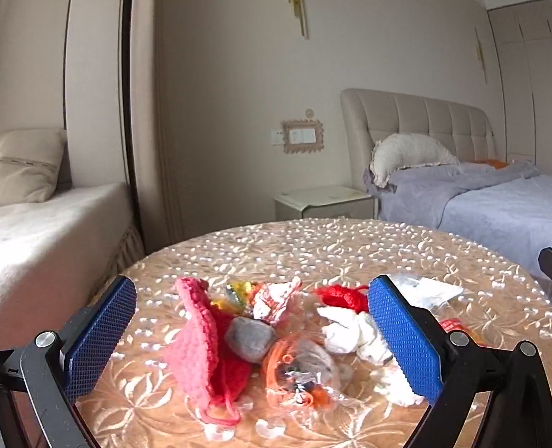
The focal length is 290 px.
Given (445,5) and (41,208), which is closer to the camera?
(41,208)

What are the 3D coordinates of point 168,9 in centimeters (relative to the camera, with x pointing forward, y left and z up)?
(118.2, 57.4, 118.6)

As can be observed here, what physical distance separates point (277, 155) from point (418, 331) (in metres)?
1.628

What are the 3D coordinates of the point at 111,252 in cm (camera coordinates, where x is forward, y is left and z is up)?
(62.3, 40.0, -7.7)

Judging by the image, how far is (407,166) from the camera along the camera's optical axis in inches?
61.15

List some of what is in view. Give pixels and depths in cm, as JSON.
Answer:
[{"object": "round table", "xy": [342, 249], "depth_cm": 59.8}]

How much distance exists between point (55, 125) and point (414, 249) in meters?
1.324

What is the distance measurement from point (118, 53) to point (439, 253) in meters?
1.254

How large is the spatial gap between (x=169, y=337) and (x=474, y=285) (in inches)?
18.35

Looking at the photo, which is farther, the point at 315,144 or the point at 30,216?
the point at 315,144

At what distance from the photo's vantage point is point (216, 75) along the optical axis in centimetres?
140.0

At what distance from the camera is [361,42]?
5.365ft

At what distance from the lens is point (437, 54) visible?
1.899 metres

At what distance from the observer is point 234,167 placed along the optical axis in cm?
157.5

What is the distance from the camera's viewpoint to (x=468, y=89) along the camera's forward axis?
2.127m

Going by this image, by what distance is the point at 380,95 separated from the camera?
1.714 metres

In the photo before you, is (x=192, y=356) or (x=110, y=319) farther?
(x=192, y=356)

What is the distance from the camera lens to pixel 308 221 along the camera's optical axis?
79.1 cm
